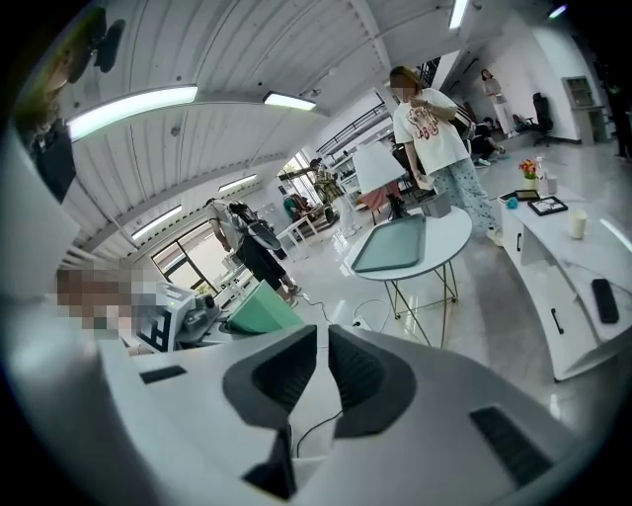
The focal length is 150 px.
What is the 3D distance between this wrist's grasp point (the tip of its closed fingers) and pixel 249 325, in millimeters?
80

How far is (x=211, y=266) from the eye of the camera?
12.319ft

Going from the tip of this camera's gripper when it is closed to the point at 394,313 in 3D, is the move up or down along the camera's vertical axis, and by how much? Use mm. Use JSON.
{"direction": "down", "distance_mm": 403}

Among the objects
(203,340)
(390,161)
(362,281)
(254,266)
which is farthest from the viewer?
(254,266)

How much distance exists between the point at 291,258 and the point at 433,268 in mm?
3385

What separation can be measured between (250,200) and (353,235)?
3.178m

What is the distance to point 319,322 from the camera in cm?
139.4

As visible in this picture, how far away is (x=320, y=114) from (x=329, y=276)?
353.9 cm

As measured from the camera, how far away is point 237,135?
2.153m

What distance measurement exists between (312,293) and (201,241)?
377.9 cm

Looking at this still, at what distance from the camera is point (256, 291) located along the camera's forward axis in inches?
5.94

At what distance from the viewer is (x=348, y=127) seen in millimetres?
3853

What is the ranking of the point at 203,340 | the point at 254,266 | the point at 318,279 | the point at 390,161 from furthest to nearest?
1. the point at 318,279
2. the point at 254,266
3. the point at 390,161
4. the point at 203,340

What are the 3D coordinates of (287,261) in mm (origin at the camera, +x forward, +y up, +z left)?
(3858, -264, 817)

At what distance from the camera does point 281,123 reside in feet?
8.191

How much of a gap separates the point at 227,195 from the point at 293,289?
3542 mm

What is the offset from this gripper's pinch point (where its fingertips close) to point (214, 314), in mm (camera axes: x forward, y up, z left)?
(63, -33, 134)

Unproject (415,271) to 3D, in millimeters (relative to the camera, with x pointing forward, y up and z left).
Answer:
(348, -52, -250)

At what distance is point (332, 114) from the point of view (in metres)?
3.020

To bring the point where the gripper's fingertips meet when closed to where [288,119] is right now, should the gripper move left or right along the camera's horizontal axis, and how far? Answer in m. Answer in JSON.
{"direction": "left", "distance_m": 0.619}

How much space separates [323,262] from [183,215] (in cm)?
398.4

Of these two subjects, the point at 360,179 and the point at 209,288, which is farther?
the point at 209,288

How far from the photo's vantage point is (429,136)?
0.758 m

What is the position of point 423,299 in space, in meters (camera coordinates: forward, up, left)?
(0.905, -0.343, -0.734)

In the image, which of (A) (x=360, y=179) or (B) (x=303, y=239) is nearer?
(A) (x=360, y=179)

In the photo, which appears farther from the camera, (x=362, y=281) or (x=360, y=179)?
(x=362, y=281)

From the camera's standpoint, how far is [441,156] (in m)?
0.773
